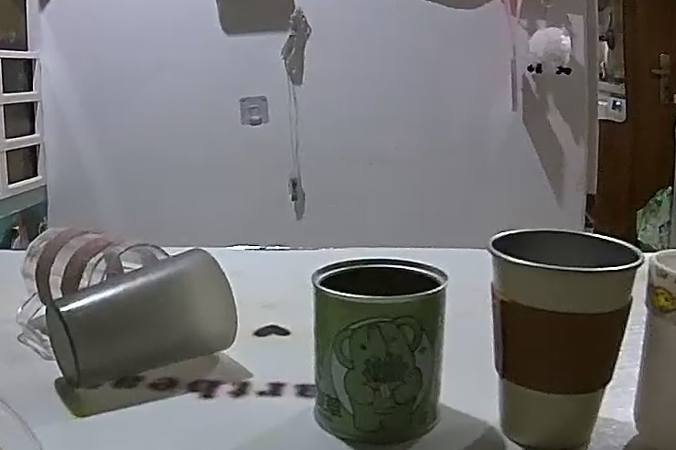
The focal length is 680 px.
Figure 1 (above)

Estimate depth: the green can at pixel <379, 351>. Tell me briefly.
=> Close to 33.7 centimeters.
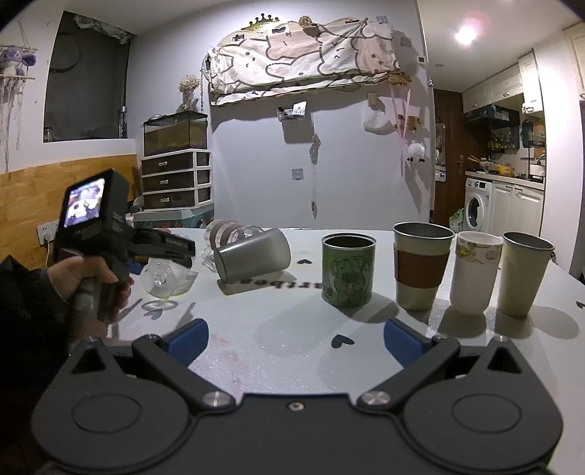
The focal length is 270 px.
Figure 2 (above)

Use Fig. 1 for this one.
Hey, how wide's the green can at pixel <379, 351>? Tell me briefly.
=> Something like 6.9 centimeters.
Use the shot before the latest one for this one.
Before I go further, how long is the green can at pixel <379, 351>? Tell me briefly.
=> It's 10.6 centimeters long.
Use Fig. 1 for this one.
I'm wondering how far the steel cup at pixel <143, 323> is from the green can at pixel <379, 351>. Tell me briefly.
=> ~15.8 centimeters
